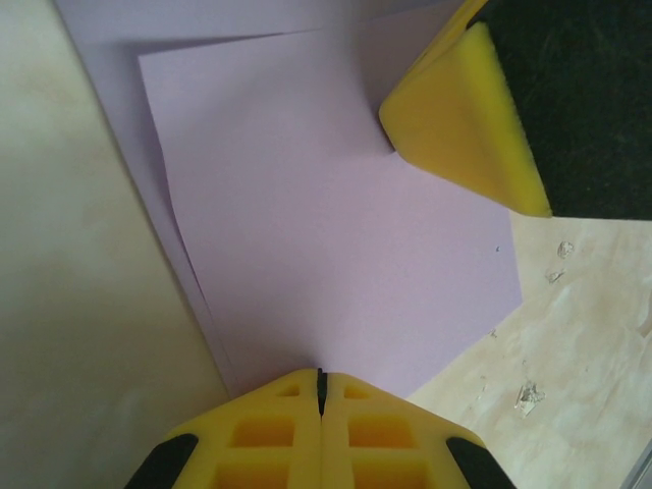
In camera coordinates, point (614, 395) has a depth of eighteen centimetres.
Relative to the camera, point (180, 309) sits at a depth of eight centimetres.
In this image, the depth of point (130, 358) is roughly seven centimetres.
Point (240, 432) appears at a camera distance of seven centimetres.
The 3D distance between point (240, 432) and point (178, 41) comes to seven centimetres.
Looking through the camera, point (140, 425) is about eight centimetres away.
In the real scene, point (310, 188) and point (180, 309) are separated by four centimetres, point to point.
